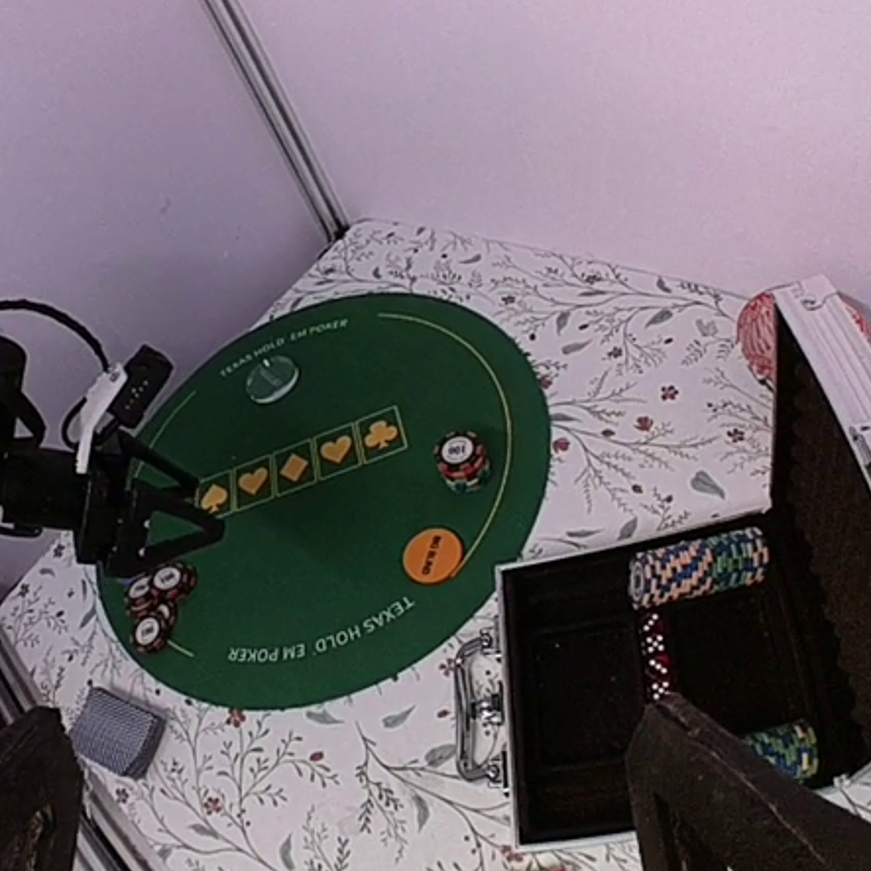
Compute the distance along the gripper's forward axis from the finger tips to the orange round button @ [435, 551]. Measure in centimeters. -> 36.5
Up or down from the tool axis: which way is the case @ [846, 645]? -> down
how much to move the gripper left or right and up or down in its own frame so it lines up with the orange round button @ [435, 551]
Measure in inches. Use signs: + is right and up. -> 2.9, -9.6
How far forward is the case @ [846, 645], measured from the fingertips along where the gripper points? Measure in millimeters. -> 144
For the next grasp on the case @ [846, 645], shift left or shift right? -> right
